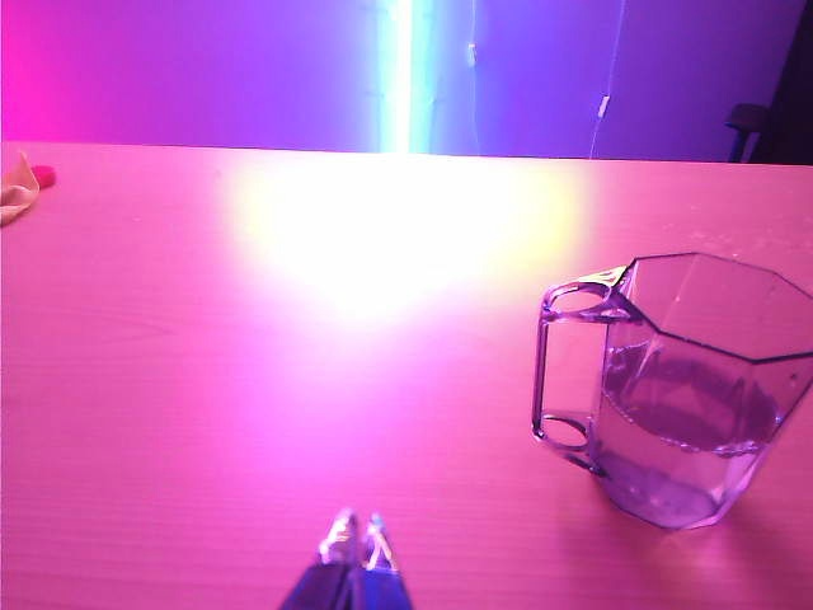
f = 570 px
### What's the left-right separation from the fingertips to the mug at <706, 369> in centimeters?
right 11.2 centimetres

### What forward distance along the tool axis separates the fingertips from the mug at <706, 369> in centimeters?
10.7 centimetres

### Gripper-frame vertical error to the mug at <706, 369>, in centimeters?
down 4.1 centimetres

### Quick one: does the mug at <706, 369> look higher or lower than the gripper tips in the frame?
higher

